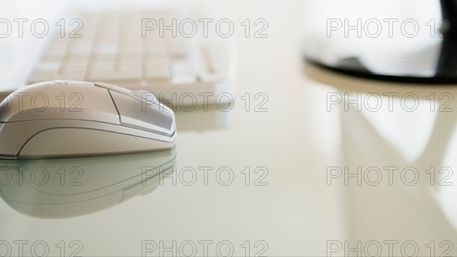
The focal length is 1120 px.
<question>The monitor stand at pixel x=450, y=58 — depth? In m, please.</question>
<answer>0.947 m.</answer>
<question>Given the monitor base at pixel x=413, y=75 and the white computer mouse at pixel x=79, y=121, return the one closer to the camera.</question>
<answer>The white computer mouse.</answer>
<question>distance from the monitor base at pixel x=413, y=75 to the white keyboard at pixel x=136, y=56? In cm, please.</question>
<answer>23.0 cm.</answer>
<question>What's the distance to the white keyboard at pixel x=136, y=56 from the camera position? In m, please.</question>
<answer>0.934 m.</answer>
